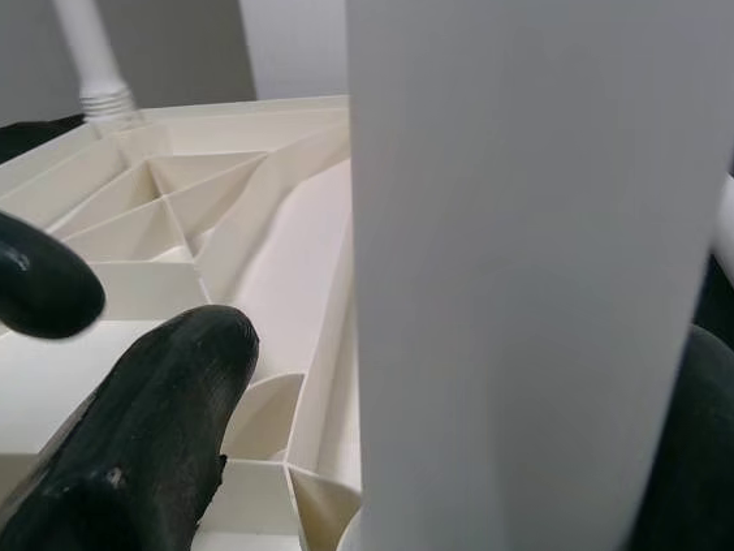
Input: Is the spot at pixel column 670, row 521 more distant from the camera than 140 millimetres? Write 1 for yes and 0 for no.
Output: 0
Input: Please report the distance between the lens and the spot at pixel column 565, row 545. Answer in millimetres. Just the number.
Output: 63
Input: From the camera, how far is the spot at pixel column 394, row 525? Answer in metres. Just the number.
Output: 0.069
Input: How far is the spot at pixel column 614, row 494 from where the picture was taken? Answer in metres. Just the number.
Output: 0.061
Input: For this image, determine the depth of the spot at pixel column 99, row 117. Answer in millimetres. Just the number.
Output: 413
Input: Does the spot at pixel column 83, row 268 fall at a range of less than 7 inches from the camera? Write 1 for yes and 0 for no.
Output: 1
